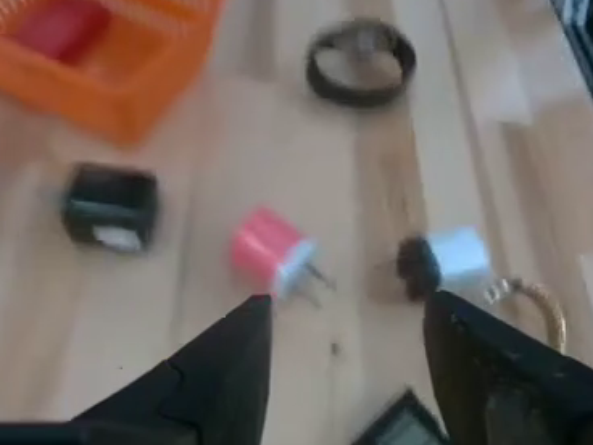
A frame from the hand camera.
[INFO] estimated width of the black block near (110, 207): 0.04 meters
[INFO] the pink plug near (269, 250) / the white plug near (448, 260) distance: 0.09 meters
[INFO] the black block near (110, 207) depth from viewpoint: 0.24 meters
